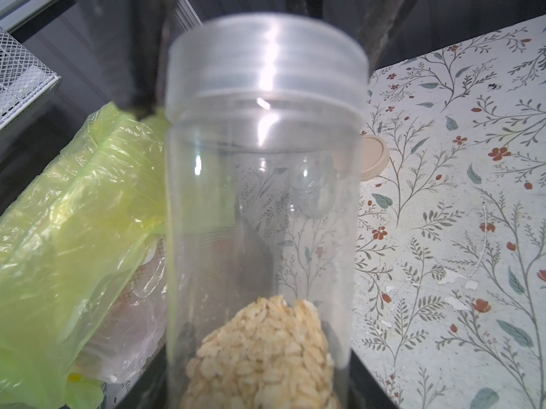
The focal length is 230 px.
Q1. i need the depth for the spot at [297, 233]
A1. approx. 2.5 inches

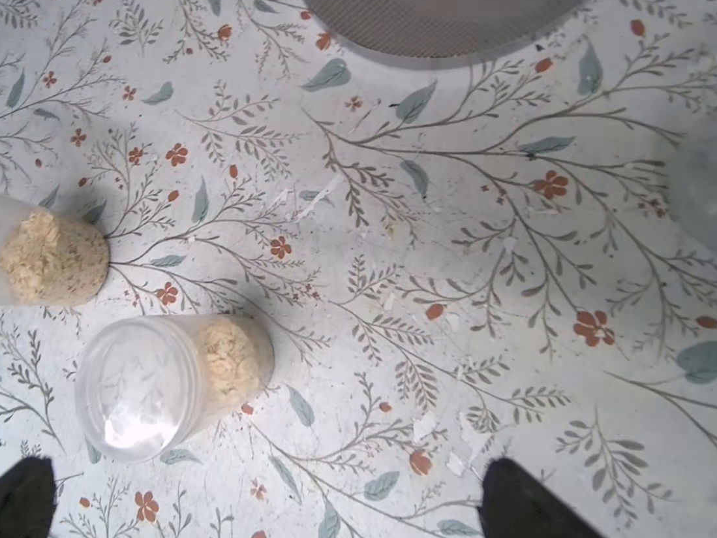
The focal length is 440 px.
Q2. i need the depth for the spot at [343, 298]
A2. approx. 11.1 inches

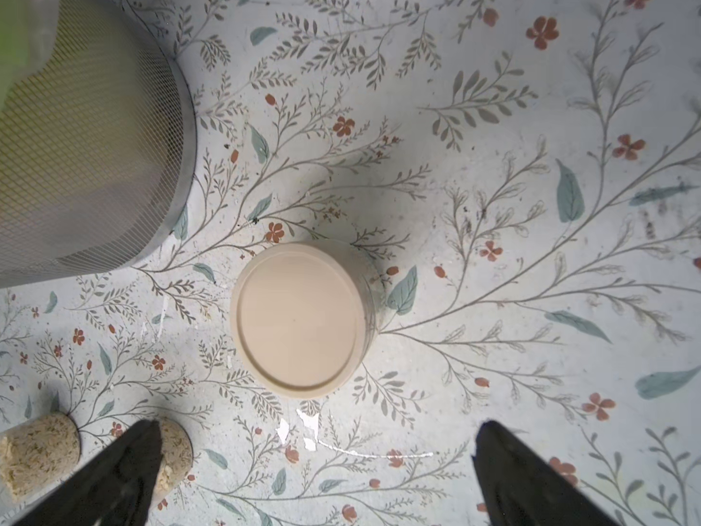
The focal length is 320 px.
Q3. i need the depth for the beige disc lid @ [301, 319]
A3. approx. 6.7 inches

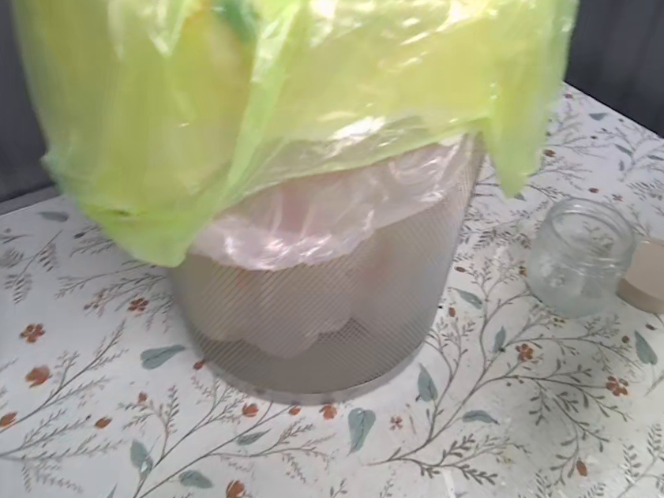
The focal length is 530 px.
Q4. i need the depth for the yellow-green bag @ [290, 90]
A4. approx. 7.4 inches

